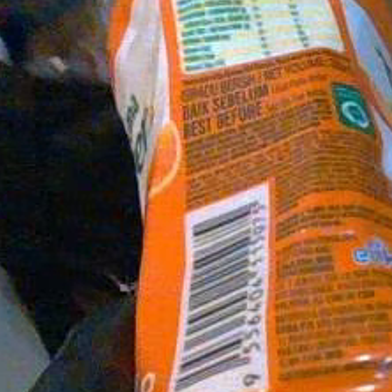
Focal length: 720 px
distance from camera to the bottle at (x=315, y=258) in centimetres?
=> 7.2
From where the camera stands, is the spot at (x=262, y=279) or the spot at (x=202, y=62) closer?
=> spot at (x=262, y=279)
Say how far the bottle at (x=315, y=258) is from the spot at (x=262, y=279). (Unit: centimetres)
=> 0.6
camera to the spot at (x=338, y=124) distance pls
(Unit: centimetres)
=> 8.6
For this image, determine the depth of the spot at (x=331, y=184). (Unit: centimetres)
=> 7.9
Does the spot at (x=339, y=70) appear deeper in the image than the spot at (x=248, y=359)?
=> yes
